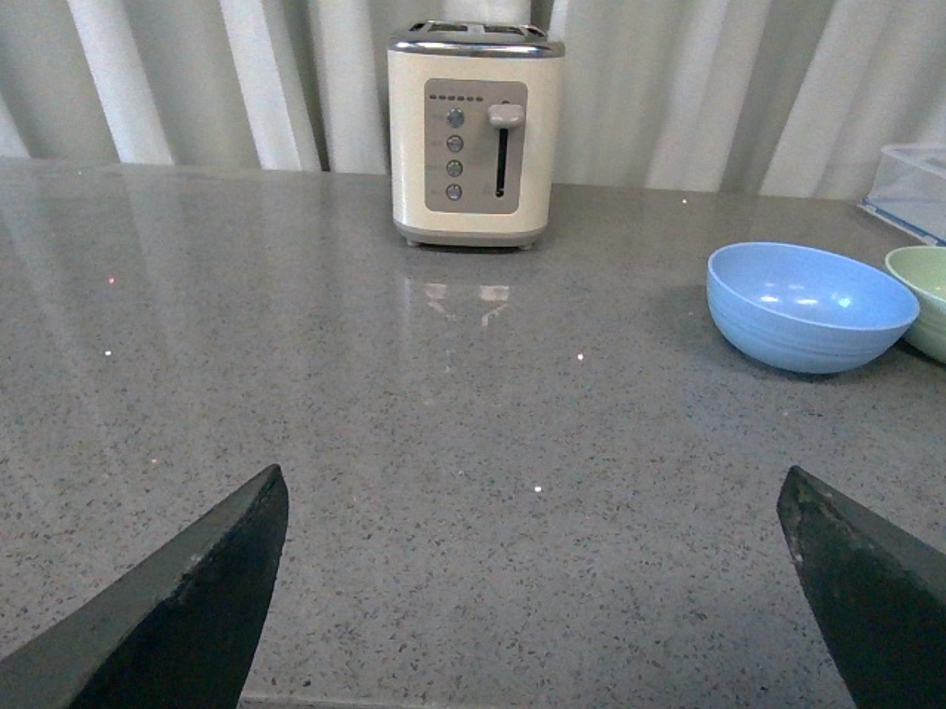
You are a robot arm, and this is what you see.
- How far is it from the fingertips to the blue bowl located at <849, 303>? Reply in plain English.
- My estimate: 43.0 cm.
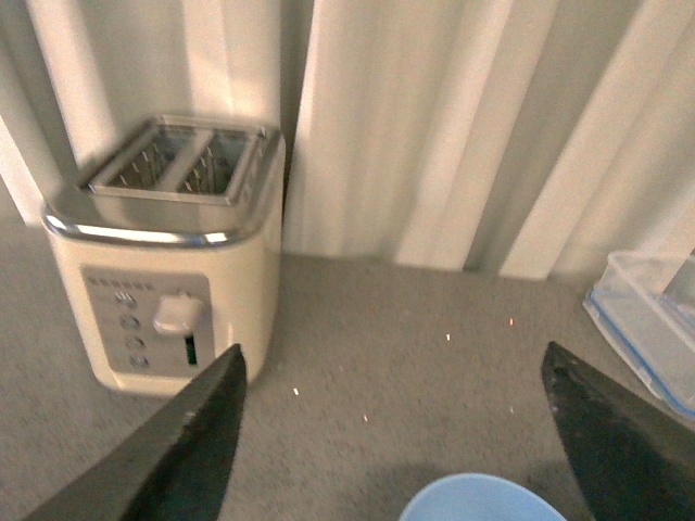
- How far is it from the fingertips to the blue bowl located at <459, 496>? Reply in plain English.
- My estimate: 24.0 cm.
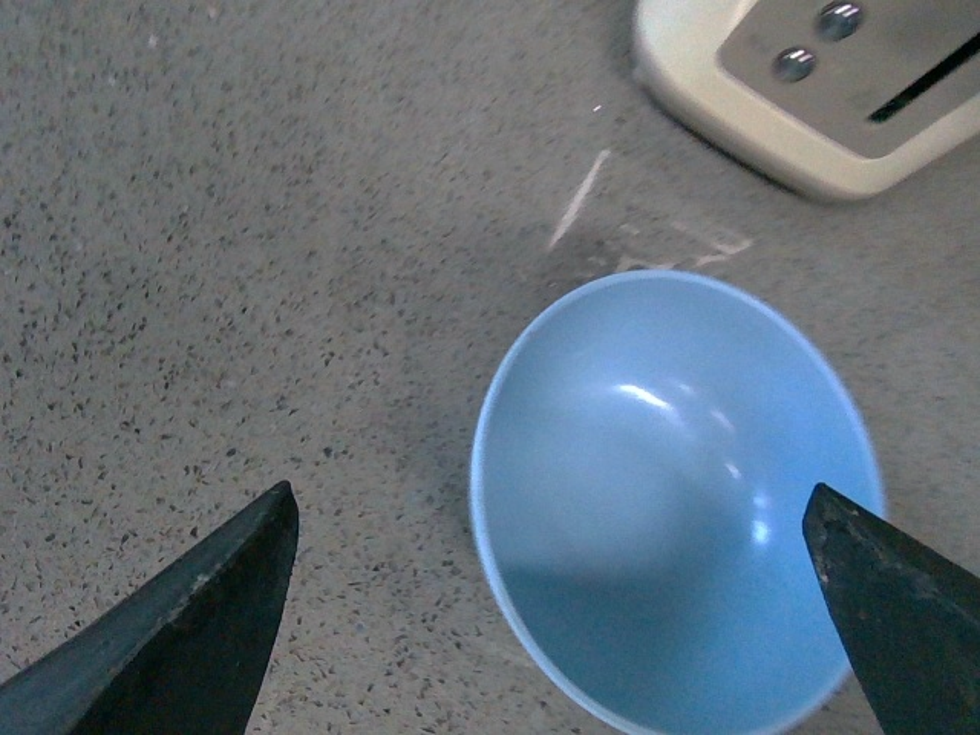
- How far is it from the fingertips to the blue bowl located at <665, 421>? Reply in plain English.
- My estimate: 14.3 cm.
